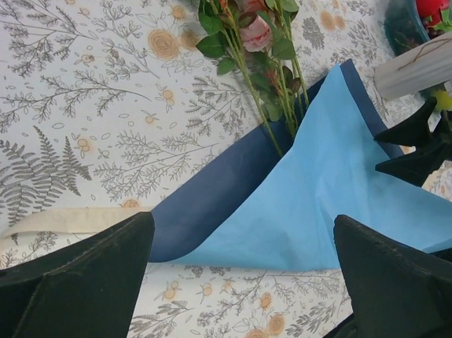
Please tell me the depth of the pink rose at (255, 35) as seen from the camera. 42.2 centimetres
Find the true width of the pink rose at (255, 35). 4.2 centimetres
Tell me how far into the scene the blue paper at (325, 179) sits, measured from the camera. 48.1 centimetres
